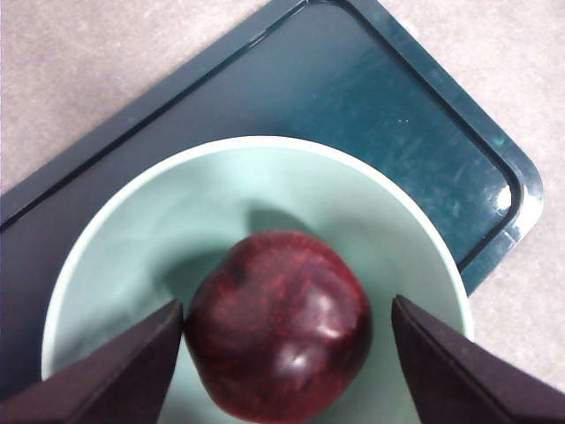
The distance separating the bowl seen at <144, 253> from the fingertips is 5.8 cm.
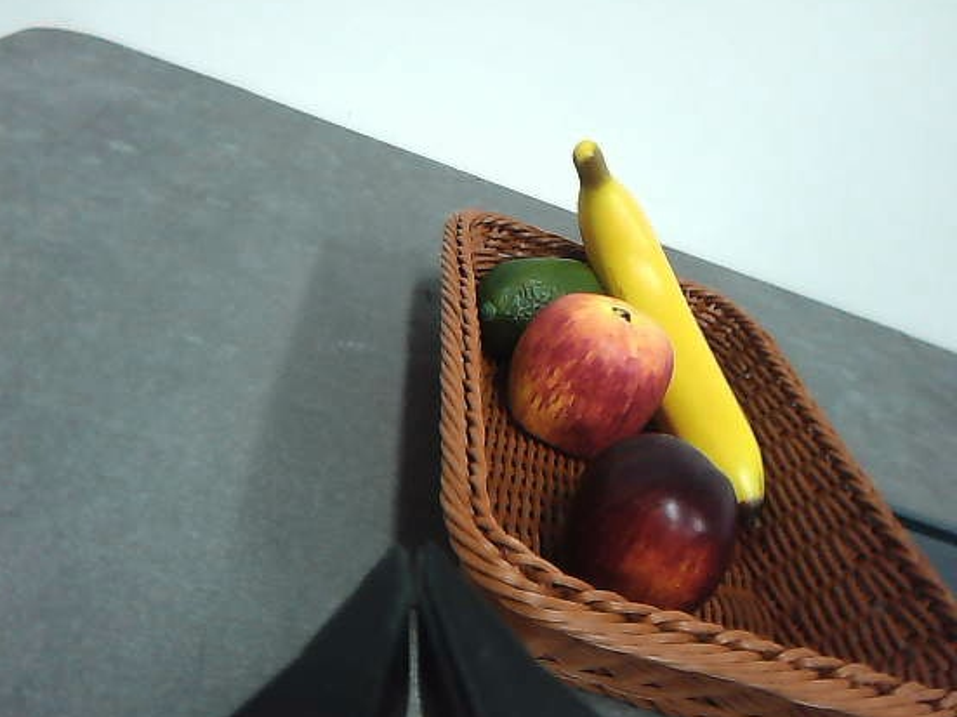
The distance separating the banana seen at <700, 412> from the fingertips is 28.5 cm.
